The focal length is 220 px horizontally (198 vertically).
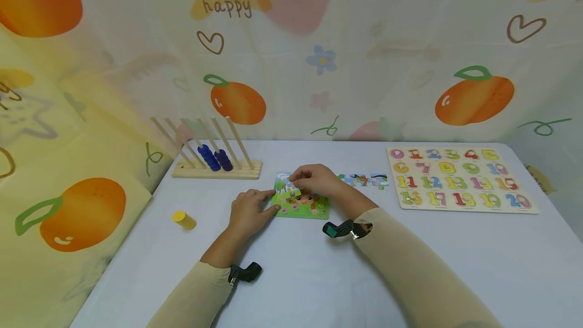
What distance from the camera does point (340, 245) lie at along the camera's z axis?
478 mm

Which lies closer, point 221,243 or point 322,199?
point 221,243

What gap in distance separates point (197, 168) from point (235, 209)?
224 millimetres

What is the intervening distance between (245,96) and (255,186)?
271 mm

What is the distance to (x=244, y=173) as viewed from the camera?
616 mm

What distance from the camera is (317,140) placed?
71.1 cm

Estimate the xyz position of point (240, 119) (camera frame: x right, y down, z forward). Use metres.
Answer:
(-0.171, -0.149, 0.666)

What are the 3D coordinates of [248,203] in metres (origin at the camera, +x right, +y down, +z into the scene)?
(-0.113, 0.102, 0.512)

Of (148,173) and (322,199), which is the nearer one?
(322,199)

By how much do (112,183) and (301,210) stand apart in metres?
0.43

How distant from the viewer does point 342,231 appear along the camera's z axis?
42.7cm

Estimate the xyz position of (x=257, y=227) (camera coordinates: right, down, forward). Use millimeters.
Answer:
(-88, 154, 484)

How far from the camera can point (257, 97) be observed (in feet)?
1.94

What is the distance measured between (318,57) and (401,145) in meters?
0.38

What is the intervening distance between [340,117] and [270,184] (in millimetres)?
285

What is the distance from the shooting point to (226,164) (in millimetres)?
630

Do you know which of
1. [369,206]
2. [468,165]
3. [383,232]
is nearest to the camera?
[383,232]

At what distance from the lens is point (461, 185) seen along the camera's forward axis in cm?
54.9

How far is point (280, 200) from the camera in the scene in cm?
57.6

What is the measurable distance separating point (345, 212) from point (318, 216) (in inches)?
3.77

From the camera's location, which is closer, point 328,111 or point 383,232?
point 383,232

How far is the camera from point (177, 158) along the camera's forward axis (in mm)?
701

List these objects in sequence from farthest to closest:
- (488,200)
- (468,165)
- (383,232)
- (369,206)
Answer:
(468,165)
(488,200)
(369,206)
(383,232)
